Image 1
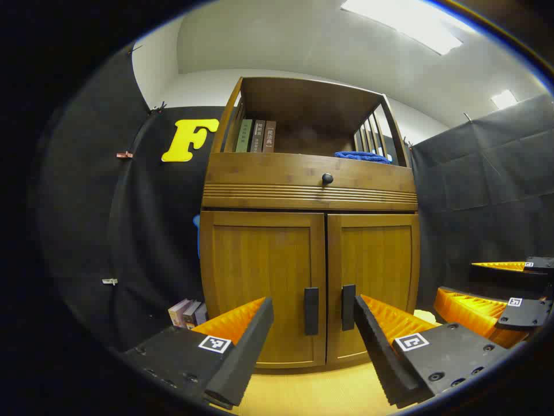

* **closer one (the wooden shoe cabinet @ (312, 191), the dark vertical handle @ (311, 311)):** The dark vertical handle.
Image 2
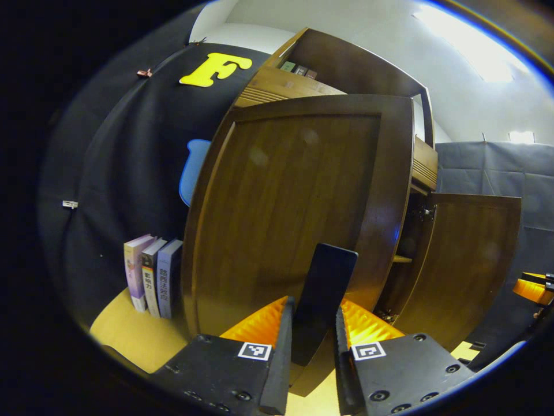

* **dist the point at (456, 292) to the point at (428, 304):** 9.2cm.
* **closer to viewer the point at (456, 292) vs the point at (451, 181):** The point at (456, 292).
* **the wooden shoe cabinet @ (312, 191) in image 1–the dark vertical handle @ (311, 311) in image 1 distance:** 31.2cm.
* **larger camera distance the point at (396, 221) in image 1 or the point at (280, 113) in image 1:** The point at (280, 113) in image 1.
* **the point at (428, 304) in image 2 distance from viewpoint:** 30.3cm.
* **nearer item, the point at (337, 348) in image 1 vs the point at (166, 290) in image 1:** The point at (337, 348) in image 1.
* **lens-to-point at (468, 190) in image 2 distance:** 71.3cm.
